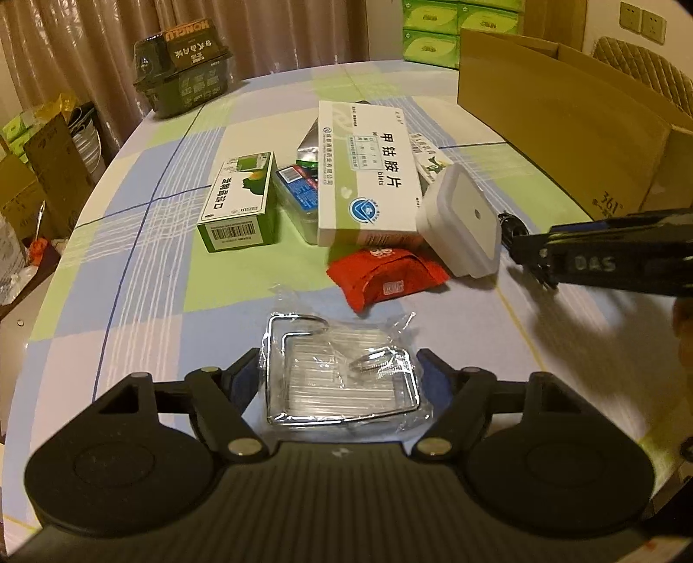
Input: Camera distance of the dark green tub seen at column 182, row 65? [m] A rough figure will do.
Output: 0.41
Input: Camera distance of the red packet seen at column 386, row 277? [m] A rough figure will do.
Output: 0.20
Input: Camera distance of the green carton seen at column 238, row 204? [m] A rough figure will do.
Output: 0.24
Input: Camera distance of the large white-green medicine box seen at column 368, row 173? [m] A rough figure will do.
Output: 0.21
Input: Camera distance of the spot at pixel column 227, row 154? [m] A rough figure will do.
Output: 0.35
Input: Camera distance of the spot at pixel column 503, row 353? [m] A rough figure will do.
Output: 0.17
